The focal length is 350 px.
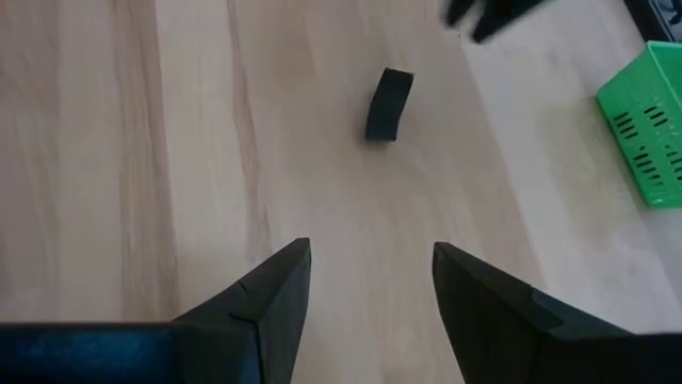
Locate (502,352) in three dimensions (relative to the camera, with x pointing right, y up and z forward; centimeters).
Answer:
(3.2, -3.2, 6.9)

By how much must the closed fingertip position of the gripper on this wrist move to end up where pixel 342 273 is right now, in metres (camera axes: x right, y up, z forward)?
(-0.011, -0.026, 0.085)

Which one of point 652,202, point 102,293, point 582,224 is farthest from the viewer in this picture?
point 652,202

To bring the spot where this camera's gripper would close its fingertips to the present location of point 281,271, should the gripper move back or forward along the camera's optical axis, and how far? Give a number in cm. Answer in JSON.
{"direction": "back", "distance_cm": 3.0}

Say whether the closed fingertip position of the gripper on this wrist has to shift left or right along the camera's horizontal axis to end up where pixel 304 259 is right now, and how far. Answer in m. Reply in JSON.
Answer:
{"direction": "left", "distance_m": 0.021}

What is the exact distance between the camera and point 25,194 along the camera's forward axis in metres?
0.153

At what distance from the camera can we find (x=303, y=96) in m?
0.223

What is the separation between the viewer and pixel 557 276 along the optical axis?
251mm

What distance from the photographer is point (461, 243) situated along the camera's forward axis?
0.230m

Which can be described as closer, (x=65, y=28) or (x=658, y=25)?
(x=65, y=28)

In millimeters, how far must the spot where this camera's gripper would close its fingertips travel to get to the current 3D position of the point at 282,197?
99

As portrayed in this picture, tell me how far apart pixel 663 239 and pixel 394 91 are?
293mm

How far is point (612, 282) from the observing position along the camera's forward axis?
26.9 cm

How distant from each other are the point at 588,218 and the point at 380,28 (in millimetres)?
231

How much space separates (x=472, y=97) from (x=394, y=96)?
9.7cm

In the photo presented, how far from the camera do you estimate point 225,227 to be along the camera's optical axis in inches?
7.08

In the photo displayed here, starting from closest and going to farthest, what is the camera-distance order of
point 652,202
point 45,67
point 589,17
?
point 45,67
point 652,202
point 589,17

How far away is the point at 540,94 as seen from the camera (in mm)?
315

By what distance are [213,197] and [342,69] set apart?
12.7 cm

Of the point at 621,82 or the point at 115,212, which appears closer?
the point at 115,212

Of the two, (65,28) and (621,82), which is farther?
(621,82)

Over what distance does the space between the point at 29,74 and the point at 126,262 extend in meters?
0.107

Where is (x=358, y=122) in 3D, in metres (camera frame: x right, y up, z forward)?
(0.010, 0.048, 0.232)

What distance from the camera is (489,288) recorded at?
0.073 meters

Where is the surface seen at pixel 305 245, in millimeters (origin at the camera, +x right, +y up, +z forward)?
(-11, -15, 99)

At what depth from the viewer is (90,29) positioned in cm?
18.7

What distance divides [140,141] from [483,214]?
22.0 centimetres
